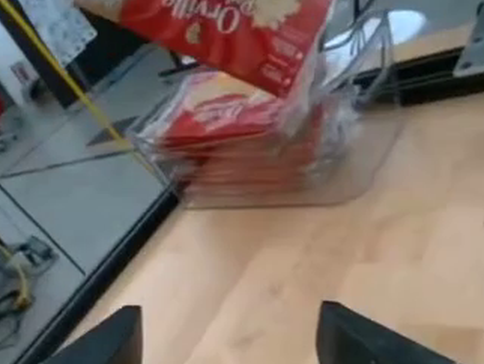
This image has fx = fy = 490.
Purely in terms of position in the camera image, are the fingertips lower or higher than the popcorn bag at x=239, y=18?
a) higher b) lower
b
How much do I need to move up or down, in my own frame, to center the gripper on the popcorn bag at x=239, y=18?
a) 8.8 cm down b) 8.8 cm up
b
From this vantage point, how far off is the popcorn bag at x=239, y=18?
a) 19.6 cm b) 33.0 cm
b
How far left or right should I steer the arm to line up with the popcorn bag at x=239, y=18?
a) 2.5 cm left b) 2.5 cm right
b
